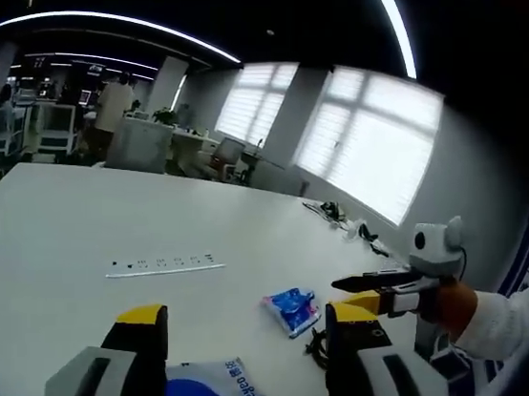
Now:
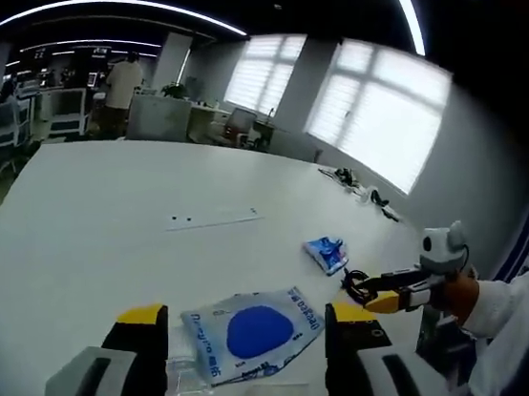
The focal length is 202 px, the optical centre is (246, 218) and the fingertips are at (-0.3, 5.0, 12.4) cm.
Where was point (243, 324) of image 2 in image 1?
out of view
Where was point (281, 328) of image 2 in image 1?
out of view
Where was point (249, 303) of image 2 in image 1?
[176, 375]
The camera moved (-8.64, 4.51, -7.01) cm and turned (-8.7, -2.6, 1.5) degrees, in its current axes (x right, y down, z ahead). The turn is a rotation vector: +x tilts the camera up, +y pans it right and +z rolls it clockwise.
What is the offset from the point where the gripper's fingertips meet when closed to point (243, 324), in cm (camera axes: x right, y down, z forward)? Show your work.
Same point in image 1: out of view, so can't triangulate
Estimated depth ≈ 26.2 cm
Right of the camera ≈ -0.3 cm
Down from the camera ≈ 15.4 cm
Offset = (right, down, depth) - fingertips = (-0.3, 15.4, 26.2) - (-0.3, 5.0, 12.4) = (0.0, 10.4, 13.8) cm
Is that point where the fingertips would close? no
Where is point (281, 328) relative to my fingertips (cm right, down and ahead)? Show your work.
Same point in image 1: out of view, so can't triangulate
Estimated depth ≈ 27.5 cm
Right of the camera ≈ 5.4 cm
Down from the camera ≈ 17.1 cm
Offset = (right, down, depth) - fingertips = (5.4, 17.1, 27.5) - (-0.3, 5.0, 12.4) = (5.7, 12.1, 15.1) cm
Is that point where the fingertips would close? no
